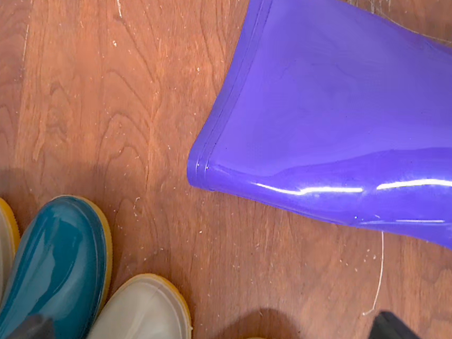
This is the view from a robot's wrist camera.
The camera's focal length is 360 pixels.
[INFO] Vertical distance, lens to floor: 29.8 cm.
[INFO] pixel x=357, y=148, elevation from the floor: 5.0 cm.
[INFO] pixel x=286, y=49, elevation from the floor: 3.4 cm.
